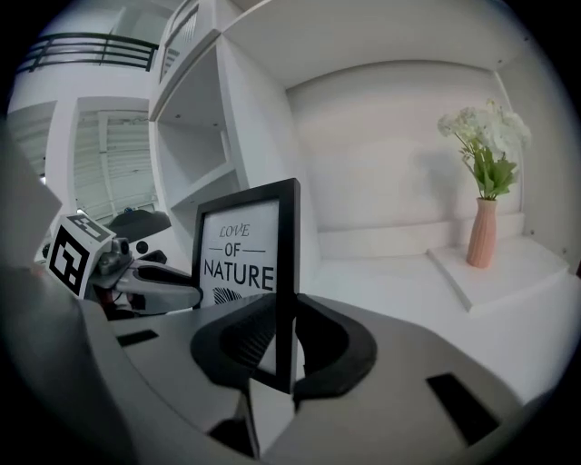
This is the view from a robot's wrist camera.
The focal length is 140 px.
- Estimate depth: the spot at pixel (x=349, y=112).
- 25.9 centimetres.
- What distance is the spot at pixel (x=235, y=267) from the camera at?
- 12.7 centimetres.
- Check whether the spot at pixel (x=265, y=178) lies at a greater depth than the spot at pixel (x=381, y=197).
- No.
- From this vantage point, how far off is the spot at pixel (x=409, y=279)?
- 20.8 centimetres.
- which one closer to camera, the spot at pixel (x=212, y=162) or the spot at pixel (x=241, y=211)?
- The spot at pixel (x=241, y=211).
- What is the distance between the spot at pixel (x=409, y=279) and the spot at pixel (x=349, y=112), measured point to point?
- 39.8 centimetres.
